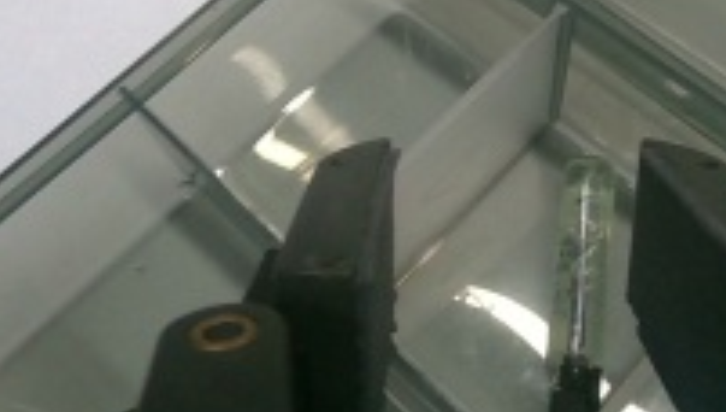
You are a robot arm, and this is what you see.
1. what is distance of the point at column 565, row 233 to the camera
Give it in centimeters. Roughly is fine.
16
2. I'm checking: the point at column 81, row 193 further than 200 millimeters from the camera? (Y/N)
N
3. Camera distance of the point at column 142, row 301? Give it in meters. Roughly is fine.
0.17
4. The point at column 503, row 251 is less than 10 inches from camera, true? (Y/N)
Y
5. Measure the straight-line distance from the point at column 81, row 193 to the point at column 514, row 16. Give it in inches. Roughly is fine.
4
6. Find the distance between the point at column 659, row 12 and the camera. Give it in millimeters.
168
